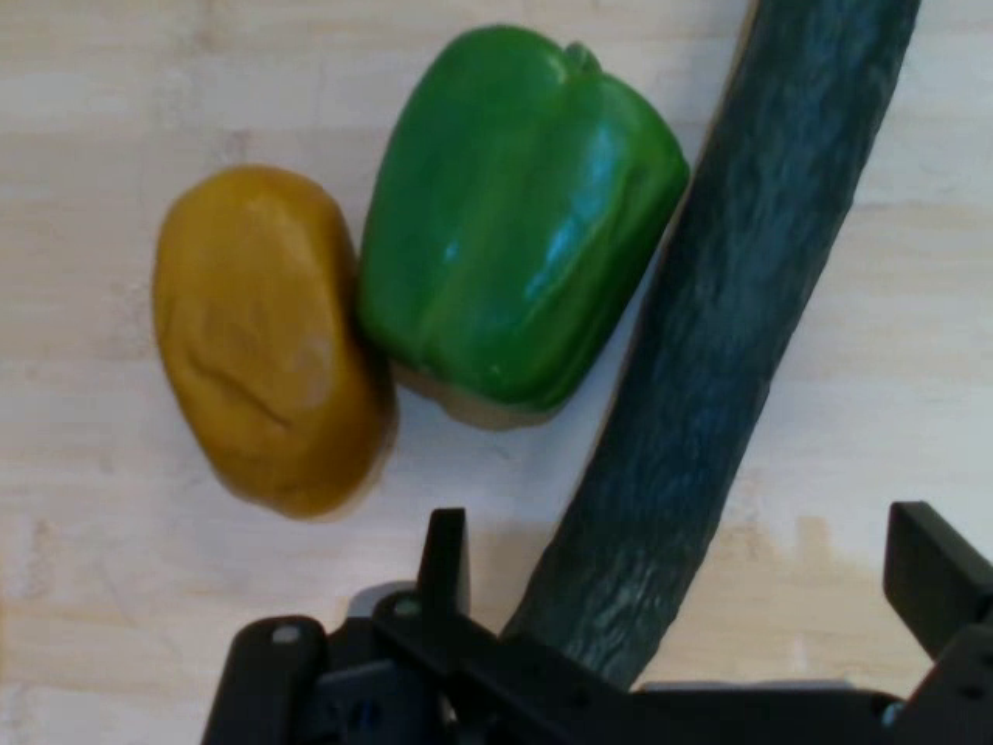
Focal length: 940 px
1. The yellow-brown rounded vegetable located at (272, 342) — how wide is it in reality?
4 centimetres.
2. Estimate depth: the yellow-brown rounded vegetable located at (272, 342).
21 centimetres.
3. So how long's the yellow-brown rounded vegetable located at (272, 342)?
9 centimetres.
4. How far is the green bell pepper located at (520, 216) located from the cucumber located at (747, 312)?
6 centimetres.
